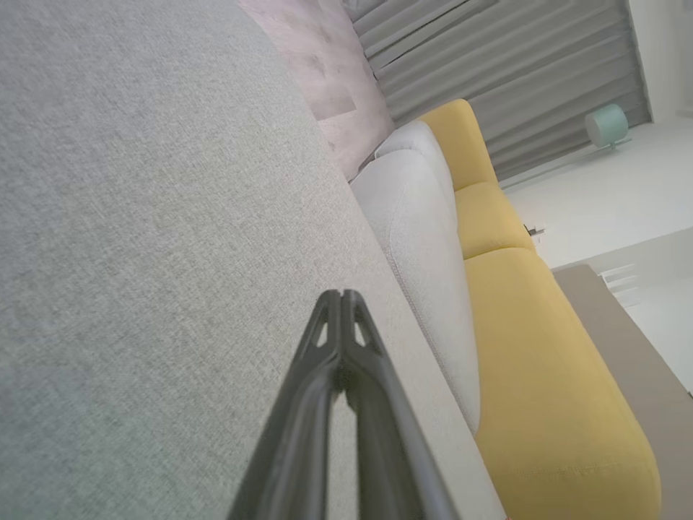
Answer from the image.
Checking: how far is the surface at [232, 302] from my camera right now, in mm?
182 millimeters

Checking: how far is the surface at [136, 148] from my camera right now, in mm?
165 millimeters

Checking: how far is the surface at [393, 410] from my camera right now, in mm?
63 millimeters

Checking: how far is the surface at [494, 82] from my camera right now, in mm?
3232 millimeters

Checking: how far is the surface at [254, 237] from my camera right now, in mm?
215 millimeters

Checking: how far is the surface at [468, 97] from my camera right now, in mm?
3324 millimeters

